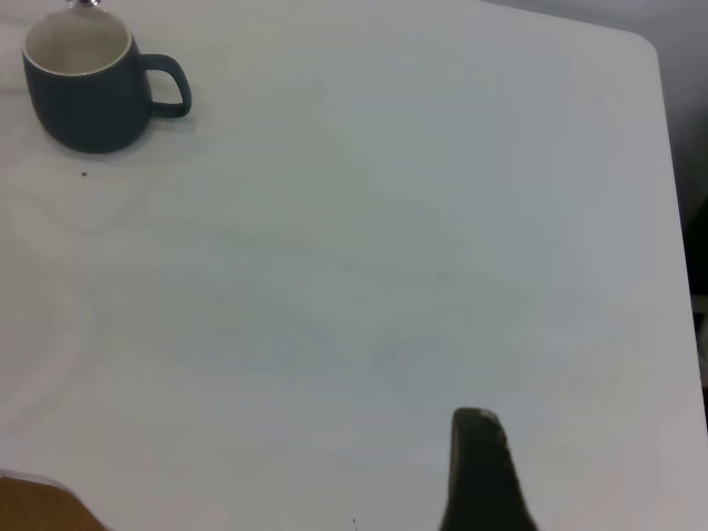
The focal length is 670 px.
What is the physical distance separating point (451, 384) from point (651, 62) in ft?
1.439

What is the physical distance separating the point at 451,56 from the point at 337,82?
0.125 m

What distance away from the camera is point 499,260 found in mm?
567

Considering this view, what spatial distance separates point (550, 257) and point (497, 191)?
7.6cm

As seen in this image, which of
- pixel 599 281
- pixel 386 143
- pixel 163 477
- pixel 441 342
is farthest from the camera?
pixel 386 143

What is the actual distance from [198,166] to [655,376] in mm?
410

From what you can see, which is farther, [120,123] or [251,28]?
[251,28]

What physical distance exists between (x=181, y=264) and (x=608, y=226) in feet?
1.209

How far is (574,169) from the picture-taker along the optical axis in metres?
0.626

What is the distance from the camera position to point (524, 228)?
586 millimetres

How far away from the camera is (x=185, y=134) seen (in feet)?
1.963

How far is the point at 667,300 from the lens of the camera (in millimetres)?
565

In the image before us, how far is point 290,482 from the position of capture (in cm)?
45.7

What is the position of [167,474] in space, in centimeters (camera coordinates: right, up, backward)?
(-12.0, -13.5, -45.2)

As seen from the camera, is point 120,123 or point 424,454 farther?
point 120,123

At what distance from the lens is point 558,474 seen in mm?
480

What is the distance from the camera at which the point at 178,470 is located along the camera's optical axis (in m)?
0.454

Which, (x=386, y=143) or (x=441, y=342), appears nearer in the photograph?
(x=441, y=342)

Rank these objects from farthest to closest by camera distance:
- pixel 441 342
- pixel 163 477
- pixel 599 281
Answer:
1. pixel 599 281
2. pixel 441 342
3. pixel 163 477

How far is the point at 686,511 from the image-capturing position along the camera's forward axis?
476mm

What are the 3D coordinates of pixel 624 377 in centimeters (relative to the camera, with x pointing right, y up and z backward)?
(21.4, -8.2, -52.4)

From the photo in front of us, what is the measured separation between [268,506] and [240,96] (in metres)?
0.368

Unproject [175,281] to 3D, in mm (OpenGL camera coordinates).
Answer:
(-134, -8, -524)
